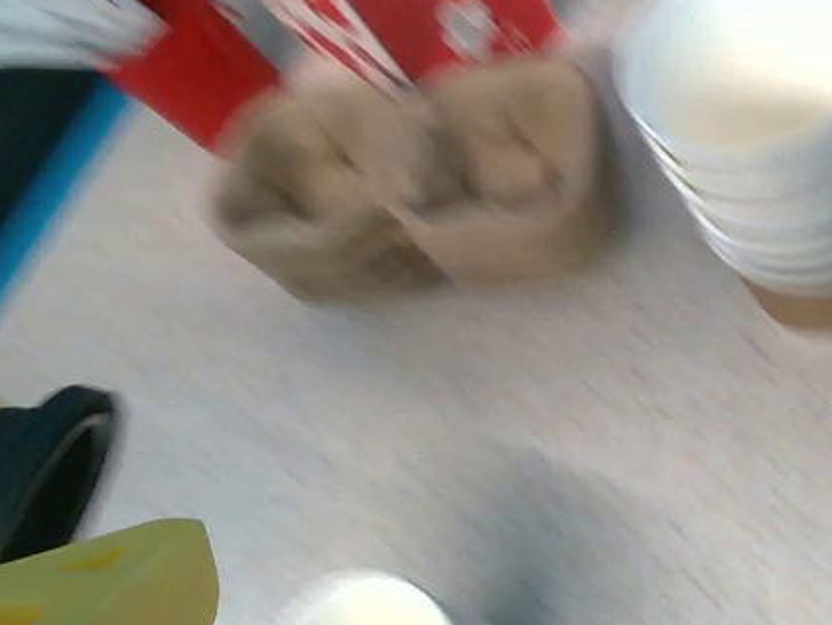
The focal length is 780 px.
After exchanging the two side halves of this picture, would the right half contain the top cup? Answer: no
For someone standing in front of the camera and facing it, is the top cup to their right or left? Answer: left
